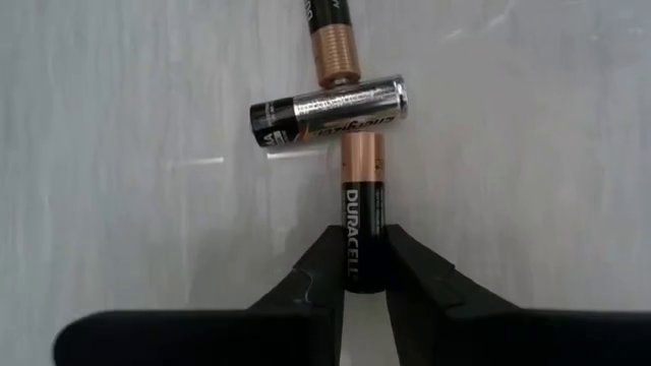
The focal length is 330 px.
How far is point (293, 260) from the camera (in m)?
0.109
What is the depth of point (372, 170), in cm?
9.9
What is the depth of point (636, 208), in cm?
10.4
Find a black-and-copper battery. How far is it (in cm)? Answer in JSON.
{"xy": [362, 193], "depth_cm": 9.7}
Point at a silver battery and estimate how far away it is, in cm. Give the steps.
Pixel: (328, 110)
Edge pixels: (251, 129), (406, 97)
Size in the image = √((406 - 251)² + (129 - 97)²) = 158 px
Actual size ≈ 4.8 cm
Distance from the camera = focal length · actual size / size in the image = 330 · 4.8 / 158 = 10.0 cm
